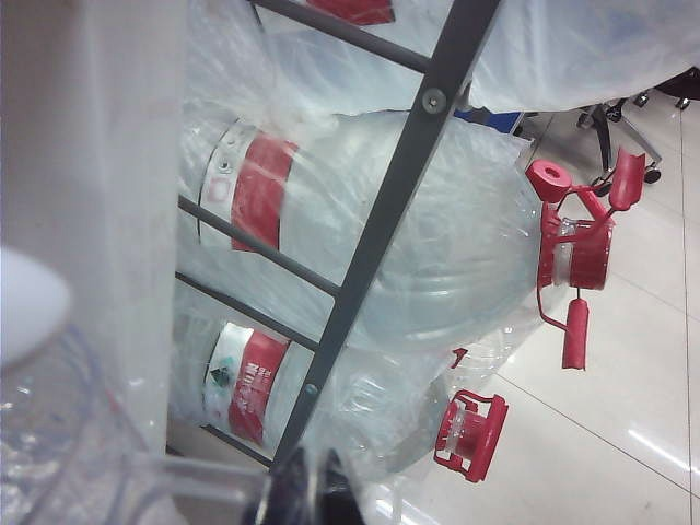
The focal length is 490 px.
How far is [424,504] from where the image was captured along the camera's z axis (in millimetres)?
831

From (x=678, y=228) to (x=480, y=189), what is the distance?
1639 mm

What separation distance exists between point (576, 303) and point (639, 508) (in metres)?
0.656

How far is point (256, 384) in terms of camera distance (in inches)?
25.11

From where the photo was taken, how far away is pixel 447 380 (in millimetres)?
710

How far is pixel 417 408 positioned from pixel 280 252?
0.978ft

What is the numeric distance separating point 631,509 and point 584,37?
0.969 metres

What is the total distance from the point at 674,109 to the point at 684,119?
0.278 ft

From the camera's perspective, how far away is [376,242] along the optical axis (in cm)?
33.1

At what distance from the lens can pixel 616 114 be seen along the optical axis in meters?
1.671

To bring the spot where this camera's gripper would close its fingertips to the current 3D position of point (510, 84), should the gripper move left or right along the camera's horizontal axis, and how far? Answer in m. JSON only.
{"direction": "right", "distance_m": 0.101}

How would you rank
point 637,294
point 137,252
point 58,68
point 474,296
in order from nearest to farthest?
point 58,68 < point 137,252 < point 474,296 < point 637,294

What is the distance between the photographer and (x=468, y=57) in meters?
0.240

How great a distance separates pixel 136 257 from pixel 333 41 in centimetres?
22.0

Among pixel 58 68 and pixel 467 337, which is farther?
pixel 467 337

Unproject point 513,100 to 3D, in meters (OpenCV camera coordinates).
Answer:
(0.101, -0.107, 0.326)

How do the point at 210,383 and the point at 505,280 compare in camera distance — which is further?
the point at 210,383

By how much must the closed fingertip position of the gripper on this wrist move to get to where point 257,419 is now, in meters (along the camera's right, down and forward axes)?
(-0.123, 0.164, 0.552)

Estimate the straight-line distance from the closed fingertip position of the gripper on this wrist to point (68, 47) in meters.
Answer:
0.092

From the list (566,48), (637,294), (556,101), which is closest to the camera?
(566,48)

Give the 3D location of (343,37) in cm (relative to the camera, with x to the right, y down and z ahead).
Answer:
(-0.9, -13.8, 30.5)

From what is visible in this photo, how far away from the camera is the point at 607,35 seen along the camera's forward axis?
253mm

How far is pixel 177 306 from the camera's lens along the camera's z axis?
0.571 meters

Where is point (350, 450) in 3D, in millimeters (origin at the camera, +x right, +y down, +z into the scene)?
(-11, 230, 614)

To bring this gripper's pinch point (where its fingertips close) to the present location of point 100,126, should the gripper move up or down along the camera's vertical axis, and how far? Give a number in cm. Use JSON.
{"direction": "up", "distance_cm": 6.9}

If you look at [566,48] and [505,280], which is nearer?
[566,48]

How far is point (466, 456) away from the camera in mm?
640
